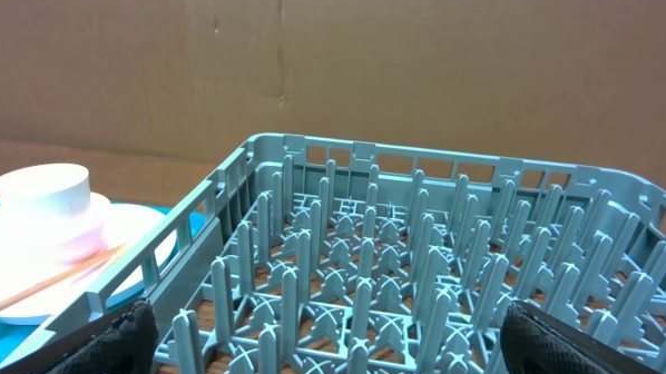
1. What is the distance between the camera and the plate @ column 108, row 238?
approximately 384 mm
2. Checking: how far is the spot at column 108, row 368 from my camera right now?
approximately 76 mm
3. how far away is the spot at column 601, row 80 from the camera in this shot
approximately 520 mm
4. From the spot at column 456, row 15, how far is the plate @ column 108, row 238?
approximately 525 mm
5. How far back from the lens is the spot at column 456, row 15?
approximately 506 mm
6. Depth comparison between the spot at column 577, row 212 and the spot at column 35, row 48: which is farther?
the spot at column 35, row 48
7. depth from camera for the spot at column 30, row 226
approximately 321 mm
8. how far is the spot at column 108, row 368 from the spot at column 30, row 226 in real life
approximately 334 mm
